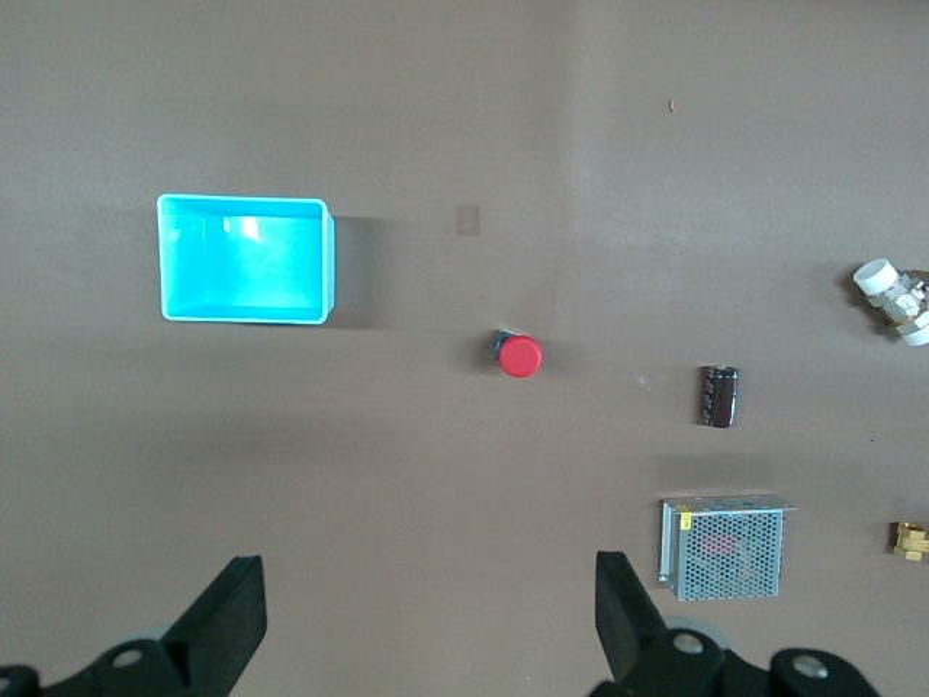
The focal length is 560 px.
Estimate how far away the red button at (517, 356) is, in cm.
49.6
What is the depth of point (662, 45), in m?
0.541
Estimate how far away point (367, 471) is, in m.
0.588
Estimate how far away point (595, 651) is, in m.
0.629
